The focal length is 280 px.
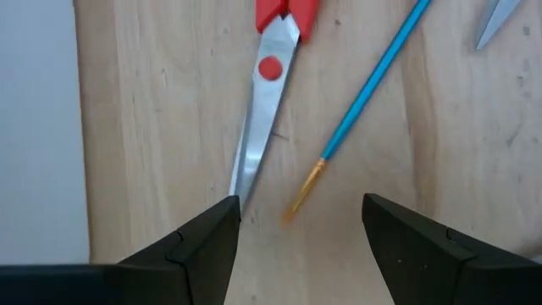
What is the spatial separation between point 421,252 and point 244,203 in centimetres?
7.7

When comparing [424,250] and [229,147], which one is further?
[229,147]

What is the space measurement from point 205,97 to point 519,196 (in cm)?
13.5

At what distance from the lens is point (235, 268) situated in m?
0.129

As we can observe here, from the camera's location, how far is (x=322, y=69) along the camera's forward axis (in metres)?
0.119

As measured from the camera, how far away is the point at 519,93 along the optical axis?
0.327 feet

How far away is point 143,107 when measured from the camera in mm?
143

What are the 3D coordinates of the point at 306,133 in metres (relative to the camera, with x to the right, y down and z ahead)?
(0.015, -0.010, 0.120)

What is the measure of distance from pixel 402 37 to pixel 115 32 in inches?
5.69

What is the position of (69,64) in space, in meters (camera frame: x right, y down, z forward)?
(-0.114, -0.051, 0.152)

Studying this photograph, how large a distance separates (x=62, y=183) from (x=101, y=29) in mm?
88

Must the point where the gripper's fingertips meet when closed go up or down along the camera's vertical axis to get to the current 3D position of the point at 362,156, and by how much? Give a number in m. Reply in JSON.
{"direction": "up", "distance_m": 0.019}

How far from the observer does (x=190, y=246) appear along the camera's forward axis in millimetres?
66

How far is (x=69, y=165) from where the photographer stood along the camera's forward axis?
0.492 feet

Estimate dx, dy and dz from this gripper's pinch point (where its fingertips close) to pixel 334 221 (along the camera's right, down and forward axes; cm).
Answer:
(1.6, 0.9, 0.8)

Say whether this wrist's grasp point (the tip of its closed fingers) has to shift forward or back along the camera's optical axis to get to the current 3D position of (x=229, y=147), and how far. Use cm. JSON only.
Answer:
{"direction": "forward", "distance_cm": 2.1}

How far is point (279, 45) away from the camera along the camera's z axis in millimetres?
119

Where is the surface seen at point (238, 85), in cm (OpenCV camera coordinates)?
(-1.6, -3.3, 12.9)

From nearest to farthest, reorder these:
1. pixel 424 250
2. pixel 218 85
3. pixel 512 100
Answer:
1. pixel 424 250
2. pixel 512 100
3. pixel 218 85

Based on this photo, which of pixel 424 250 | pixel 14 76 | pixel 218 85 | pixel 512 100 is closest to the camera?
pixel 424 250

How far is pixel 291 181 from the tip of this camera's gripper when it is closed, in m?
0.015

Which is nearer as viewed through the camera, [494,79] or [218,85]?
[494,79]

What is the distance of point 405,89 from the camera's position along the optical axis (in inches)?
4.33

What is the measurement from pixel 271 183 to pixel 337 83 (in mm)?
52

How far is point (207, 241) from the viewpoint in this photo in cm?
7.0

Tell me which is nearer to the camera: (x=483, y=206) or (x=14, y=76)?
(x=483, y=206)

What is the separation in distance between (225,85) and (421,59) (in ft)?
0.278
